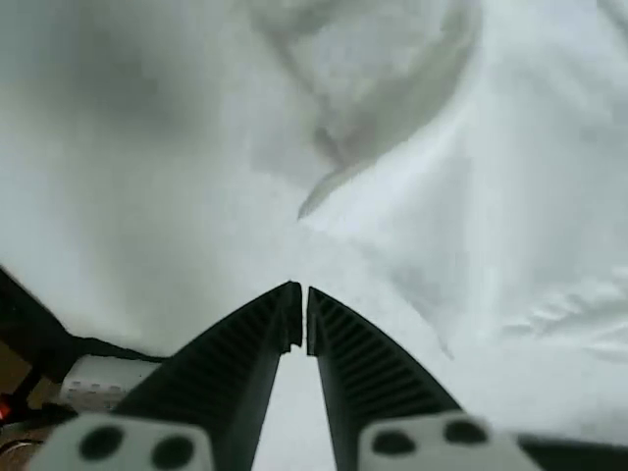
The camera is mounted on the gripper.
Of the two, the spot at pixel (241, 241) and the spot at pixel (514, 136), the farther is the spot at pixel (241, 241).
Given the spot at pixel (219, 81) and the spot at pixel (313, 270), the farther one from the lens is the spot at pixel (313, 270).
A string stretched from the spot at pixel (219, 81) to the spot at pixel (514, 136) would measure 0.106 m.
Seen from the camera, of the spot at pixel (121, 151) and the spot at pixel (150, 18) the further one is the spot at pixel (121, 151).
From the viewpoint of this photo, the spot at pixel (312, 140) is 0.165 m away.
Measured in 3D, the distance from the spot at pixel (121, 151) to the spot at pixel (313, 270) is 0.093 m.
